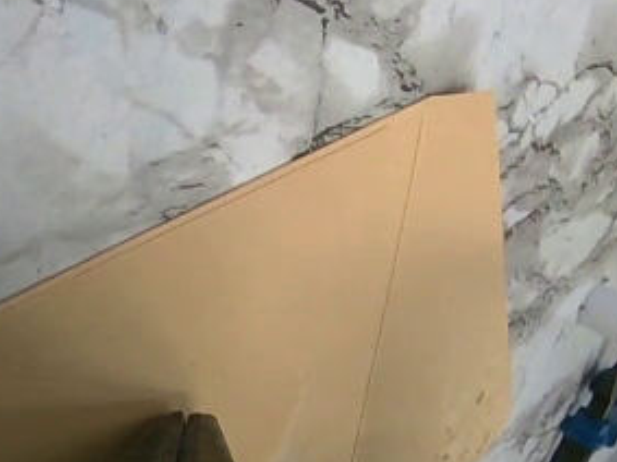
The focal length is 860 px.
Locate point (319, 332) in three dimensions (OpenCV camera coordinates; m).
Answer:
(0.002, 0.021, 0.178)

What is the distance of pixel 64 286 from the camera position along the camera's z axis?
0.111 meters

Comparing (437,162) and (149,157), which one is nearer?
(149,157)

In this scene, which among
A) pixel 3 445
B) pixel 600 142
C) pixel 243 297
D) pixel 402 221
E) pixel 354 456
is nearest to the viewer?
pixel 3 445

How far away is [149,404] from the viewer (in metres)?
0.138

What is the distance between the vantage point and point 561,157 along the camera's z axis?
264mm

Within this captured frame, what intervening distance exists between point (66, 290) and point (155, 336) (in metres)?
0.023

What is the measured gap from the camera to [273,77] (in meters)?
0.132

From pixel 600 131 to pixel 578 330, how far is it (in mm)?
137

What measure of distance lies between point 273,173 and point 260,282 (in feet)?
0.069

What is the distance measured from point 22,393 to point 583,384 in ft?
1.312

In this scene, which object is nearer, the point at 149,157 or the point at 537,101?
the point at 149,157

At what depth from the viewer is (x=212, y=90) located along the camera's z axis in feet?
0.400

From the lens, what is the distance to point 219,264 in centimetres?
13.8

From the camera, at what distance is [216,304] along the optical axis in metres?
0.143

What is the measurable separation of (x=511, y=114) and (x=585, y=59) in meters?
0.039

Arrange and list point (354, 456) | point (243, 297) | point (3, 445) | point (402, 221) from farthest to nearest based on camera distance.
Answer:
point (354, 456) → point (402, 221) → point (243, 297) → point (3, 445)

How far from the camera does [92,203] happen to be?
0.111 meters

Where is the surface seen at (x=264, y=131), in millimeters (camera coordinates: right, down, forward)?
(-7, -15, 136)

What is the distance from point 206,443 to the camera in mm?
124

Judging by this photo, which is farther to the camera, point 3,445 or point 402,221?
point 402,221

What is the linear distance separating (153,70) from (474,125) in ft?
0.337

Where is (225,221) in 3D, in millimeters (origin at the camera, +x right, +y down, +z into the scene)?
(-13, -1, 135)
